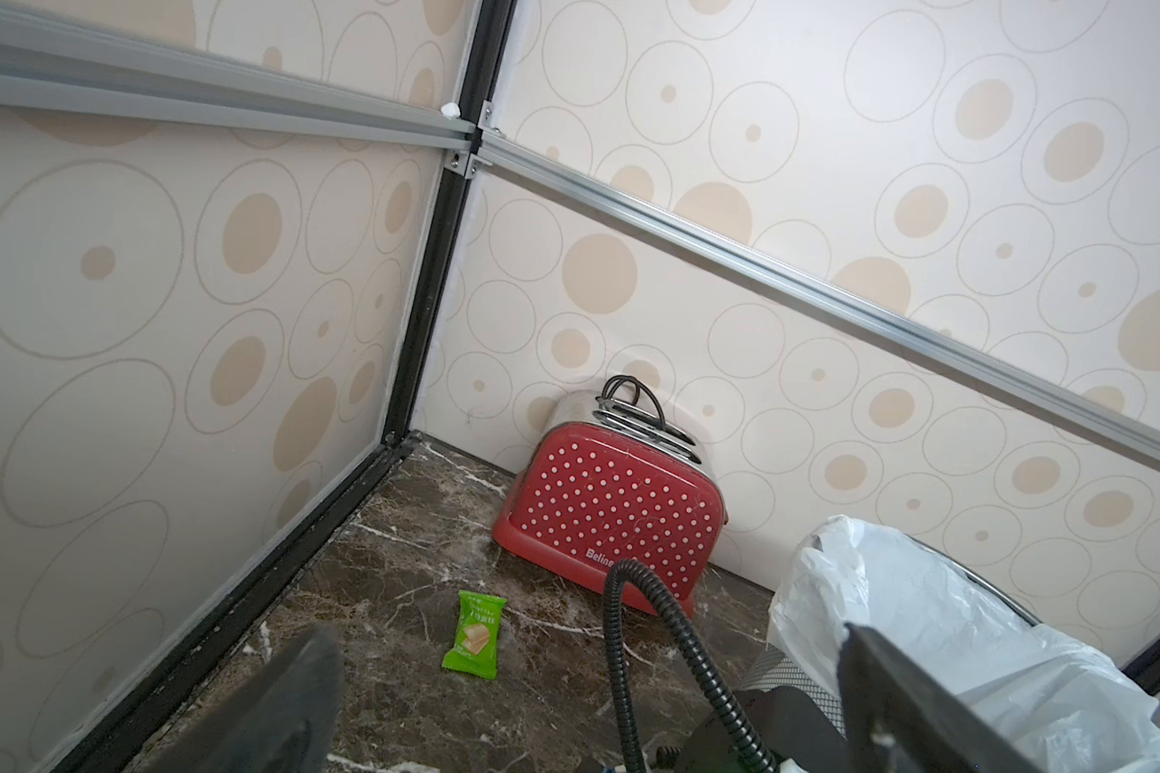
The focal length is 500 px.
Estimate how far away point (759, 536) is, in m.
0.809
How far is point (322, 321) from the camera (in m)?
0.511
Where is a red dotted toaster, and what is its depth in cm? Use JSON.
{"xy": [616, 494], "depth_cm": 60.3}
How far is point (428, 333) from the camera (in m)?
0.736
